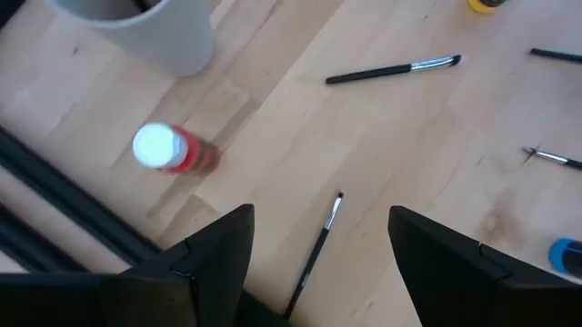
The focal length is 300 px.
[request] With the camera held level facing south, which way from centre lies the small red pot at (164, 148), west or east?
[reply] east
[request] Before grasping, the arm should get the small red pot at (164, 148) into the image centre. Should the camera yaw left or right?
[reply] left
